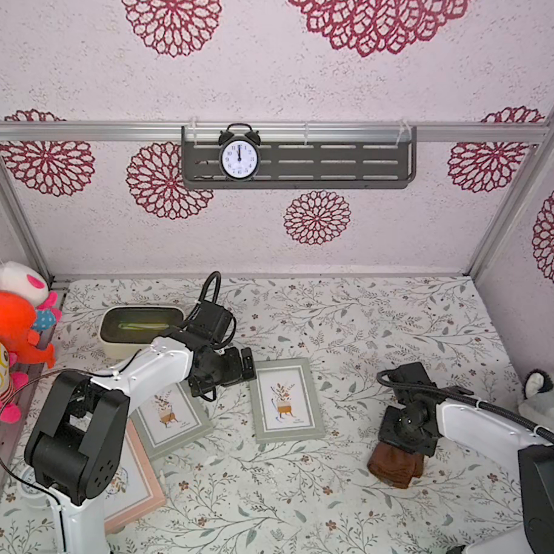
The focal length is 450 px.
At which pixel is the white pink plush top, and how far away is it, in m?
(22, 279), 0.961 m
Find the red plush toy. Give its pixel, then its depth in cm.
(0, 315), 89.7 cm
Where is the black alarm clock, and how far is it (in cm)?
(239, 144), 90.6 cm
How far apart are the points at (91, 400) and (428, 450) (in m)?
0.611
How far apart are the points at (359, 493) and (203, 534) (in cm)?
30.7
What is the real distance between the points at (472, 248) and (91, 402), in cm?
108.5
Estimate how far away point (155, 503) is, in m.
0.841
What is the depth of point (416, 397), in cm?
70.7
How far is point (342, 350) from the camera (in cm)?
108.6
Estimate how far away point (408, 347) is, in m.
1.098
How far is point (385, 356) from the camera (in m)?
1.079
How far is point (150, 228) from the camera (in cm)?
115.8
